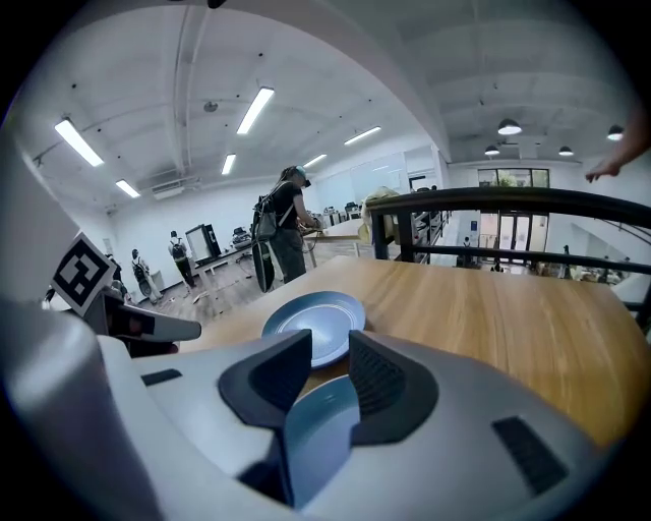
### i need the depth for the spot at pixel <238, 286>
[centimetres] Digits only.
275.8

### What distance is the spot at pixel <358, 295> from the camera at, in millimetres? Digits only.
445

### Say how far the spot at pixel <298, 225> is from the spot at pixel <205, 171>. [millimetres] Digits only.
5231

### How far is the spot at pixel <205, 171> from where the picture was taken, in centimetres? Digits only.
384.1

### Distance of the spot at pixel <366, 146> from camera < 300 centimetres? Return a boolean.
false

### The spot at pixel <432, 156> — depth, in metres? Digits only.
3.465

